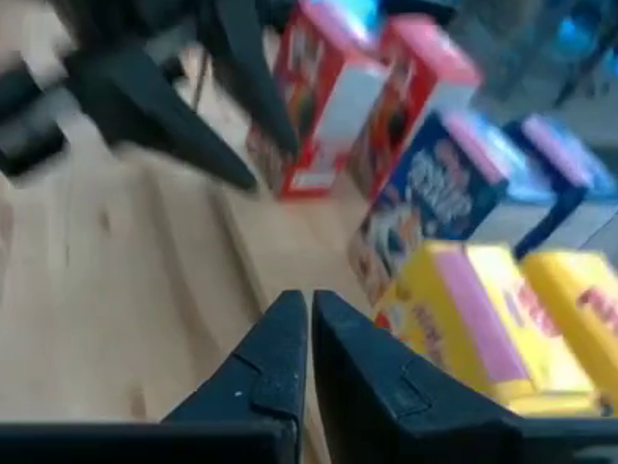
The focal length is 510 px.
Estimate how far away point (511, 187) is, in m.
0.246
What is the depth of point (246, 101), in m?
0.233
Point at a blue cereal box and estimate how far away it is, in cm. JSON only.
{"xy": [467, 193], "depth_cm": 26.2}
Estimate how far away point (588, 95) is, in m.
3.534
